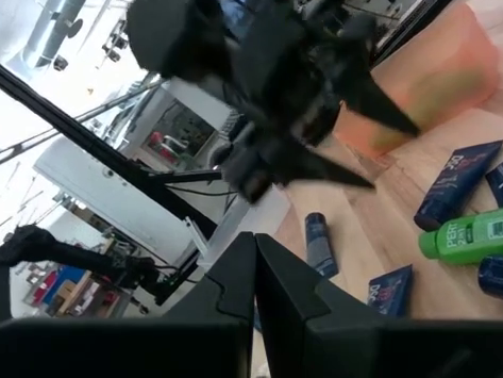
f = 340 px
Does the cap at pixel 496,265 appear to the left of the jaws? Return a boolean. false
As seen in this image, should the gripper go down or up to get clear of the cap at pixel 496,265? up
